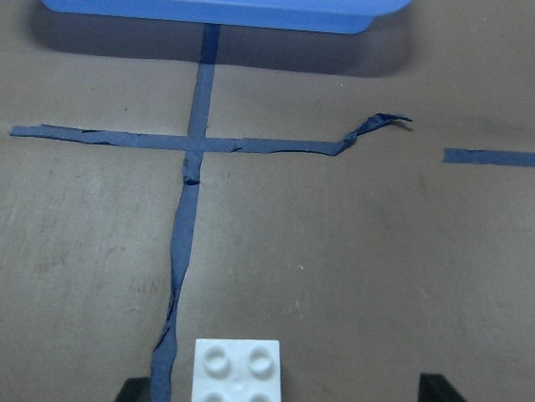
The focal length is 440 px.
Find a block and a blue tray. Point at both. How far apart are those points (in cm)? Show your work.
Block: at (235, 398), depth: about 15.3 cm
Blue tray: at (337, 16), depth: about 26.2 cm
Gap in the image plane: about 19.4 cm
Depth gap = 26.2 - 15.3 = 10.9 cm
Distance = sqrt(gap in the image plane^2 + depth gap^2) = sqrt(19.4^2 + 10.9^2) = 22.3 cm
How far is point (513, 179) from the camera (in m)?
0.231
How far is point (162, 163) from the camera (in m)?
0.233
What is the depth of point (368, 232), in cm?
21.4
